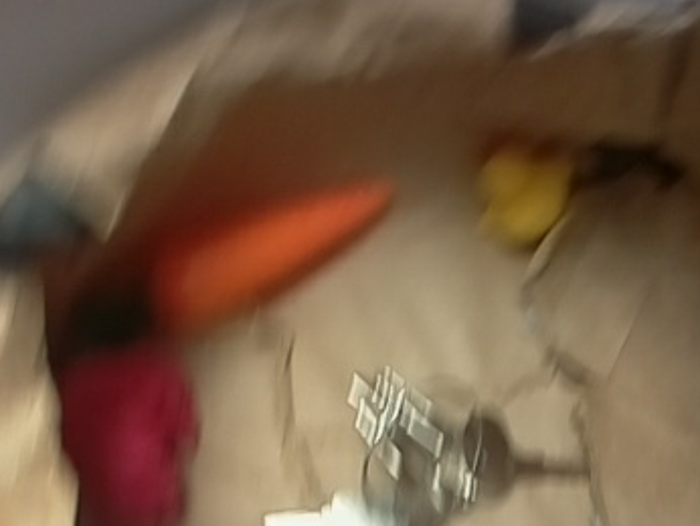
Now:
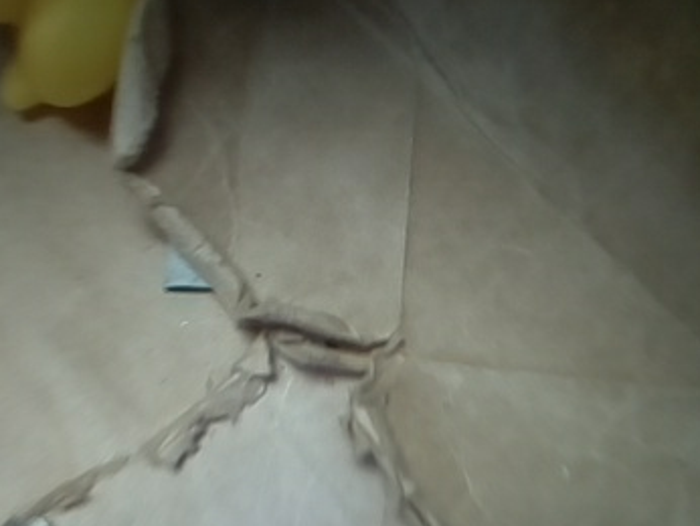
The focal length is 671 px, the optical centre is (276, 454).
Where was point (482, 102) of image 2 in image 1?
[681, 292]
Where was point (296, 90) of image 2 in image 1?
[604, 258]
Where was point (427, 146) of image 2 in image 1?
[650, 303]
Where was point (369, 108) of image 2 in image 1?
[632, 277]
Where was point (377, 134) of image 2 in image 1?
[631, 290]
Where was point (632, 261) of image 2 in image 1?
out of view
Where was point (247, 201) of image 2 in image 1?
[567, 301]
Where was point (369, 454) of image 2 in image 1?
[579, 419]
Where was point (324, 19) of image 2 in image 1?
[628, 229]
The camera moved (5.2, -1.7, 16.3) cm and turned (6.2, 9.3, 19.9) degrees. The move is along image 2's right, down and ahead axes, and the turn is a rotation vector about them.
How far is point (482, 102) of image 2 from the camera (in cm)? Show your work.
Same point in image 1: (681, 292)
Lens distortion: too large to triangulate
Depth by eye ≈ 10.8 cm
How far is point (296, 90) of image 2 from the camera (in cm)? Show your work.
Same point in image 1: (604, 258)
Lens distortion: too large to triangulate
Depth by eye ≈ 11.1 cm
